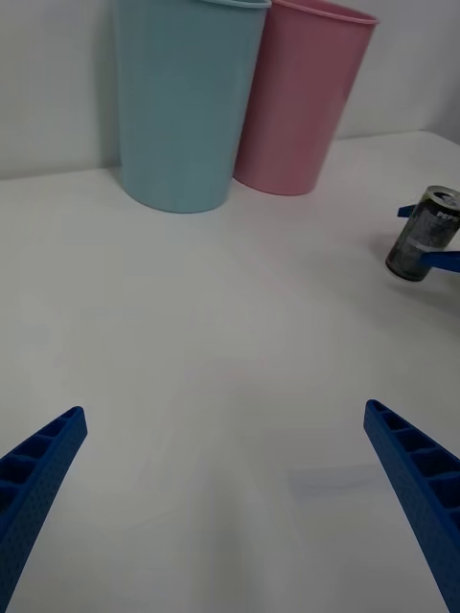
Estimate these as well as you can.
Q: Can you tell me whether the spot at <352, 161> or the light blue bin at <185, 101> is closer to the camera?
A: The light blue bin at <185, 101> sits closer.
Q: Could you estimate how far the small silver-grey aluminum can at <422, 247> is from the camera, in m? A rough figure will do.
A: 0.40 meters.
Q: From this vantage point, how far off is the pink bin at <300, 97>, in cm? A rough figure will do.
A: Roughly 45 centimeters.
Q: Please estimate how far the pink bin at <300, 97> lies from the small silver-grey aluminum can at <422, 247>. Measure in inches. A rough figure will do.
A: Best guess: 9 inches.
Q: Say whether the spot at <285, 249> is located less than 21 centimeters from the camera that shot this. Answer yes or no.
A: No
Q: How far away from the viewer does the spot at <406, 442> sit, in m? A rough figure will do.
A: I'd say 0.12 meters.
